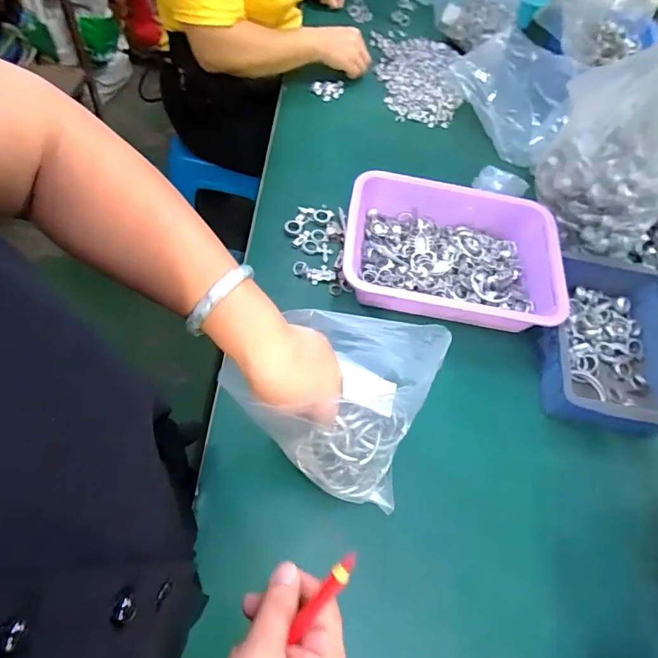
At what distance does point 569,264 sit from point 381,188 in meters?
0.30

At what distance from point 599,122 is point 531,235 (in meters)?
0.17

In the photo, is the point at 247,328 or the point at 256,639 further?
the point at 247,328

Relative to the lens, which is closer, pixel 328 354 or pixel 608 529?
pixel 328 354

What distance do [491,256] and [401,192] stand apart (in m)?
0.17

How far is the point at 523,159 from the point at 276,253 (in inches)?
19.19

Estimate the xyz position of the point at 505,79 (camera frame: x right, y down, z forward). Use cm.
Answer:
(35.2, -49.7, 93.6)

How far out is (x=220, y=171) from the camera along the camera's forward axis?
1121 millimetres

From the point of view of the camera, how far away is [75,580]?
0.16m

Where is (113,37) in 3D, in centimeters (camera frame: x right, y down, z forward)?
(-75.3, -101.7, 164.3)

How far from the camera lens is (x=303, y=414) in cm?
36.5

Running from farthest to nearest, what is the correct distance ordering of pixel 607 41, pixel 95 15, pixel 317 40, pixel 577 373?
1. pixel 95 15
2. pixel 607 41
3. pixel 317 40
4. pixel 577 373

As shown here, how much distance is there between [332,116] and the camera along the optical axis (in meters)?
0.89

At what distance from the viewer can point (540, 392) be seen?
630 millimetres

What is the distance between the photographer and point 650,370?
2.216 feet

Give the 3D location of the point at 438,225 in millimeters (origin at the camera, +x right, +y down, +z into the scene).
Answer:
(171, -161, 733)

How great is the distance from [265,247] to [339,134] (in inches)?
12.64

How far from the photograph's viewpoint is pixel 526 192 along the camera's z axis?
0.76 meters

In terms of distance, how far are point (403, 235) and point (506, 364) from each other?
241 millimetres

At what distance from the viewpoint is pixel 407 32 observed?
1043mm

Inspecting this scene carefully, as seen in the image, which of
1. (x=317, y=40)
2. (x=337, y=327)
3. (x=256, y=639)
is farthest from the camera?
(x=317, y=40)

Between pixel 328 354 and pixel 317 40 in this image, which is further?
pixel 317 40

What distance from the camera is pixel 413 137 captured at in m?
0.89
